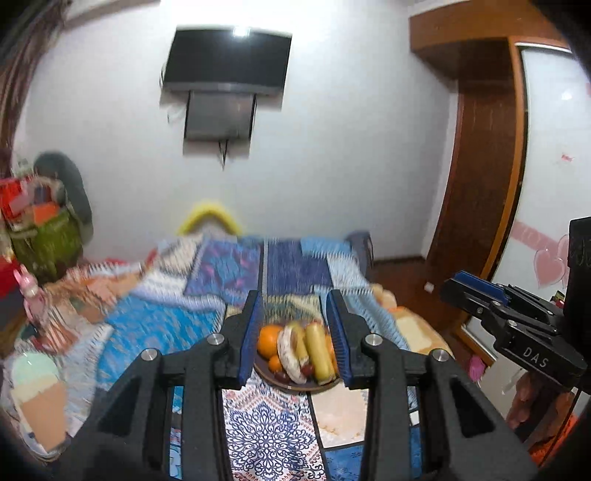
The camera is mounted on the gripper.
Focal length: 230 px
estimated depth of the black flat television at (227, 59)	97 centimeters
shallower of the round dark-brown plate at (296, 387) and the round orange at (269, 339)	the round dark-brown plate
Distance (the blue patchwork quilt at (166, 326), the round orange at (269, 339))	21 centimeters
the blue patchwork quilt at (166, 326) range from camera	38 centimeters
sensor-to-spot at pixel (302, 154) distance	142 centimeters
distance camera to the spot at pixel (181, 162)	120 centimeters
